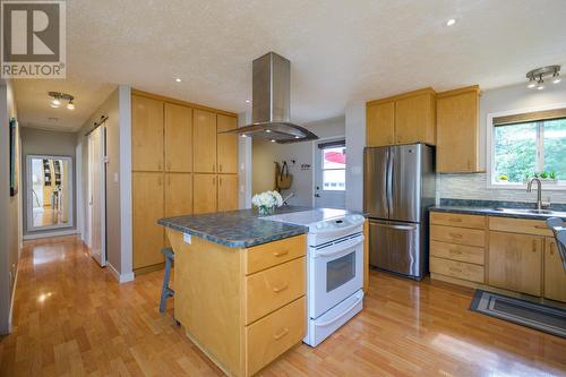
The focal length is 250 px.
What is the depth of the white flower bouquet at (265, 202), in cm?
248.0
